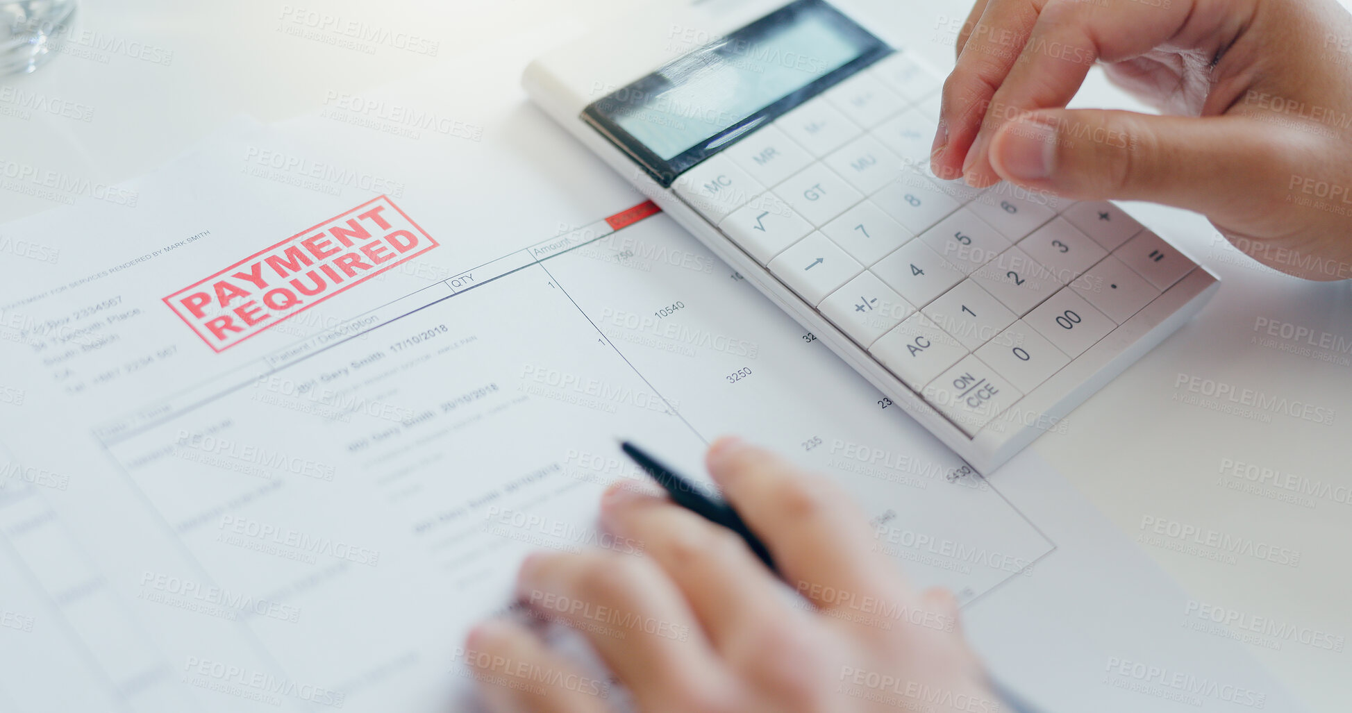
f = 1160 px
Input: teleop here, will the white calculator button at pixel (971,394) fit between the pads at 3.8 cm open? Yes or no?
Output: yes
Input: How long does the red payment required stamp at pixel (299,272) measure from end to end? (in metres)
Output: 0.068 m
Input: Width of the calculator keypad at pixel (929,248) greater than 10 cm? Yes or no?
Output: no
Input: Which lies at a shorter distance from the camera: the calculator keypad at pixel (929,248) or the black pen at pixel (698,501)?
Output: the black pen
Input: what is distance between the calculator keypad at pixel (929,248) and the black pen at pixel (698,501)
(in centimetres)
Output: 10.5 cm
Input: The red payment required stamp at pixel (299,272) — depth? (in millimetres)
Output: 314 mm
